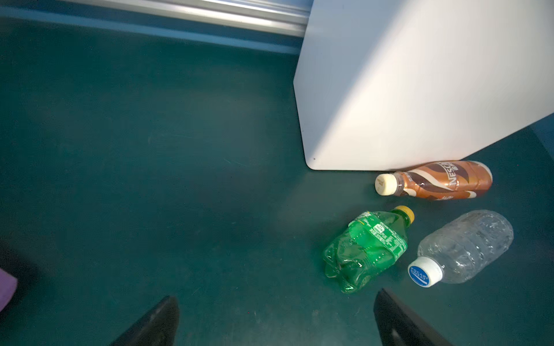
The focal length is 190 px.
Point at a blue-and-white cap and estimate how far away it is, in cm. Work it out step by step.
Pixel: (426, 272)
Edge pixels: (414, 281), (436, 262)
Size in the image = sqrt((436 - 414)^2 + (281 - 262)^2) = 29 px
Actual size ≈ 3.5 cm
Depth = focal length * actual size / size in the image = 190 * 3.5 / 29 = 22.9 cm
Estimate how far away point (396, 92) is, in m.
0.177
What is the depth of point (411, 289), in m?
0.275
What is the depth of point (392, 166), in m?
0.310
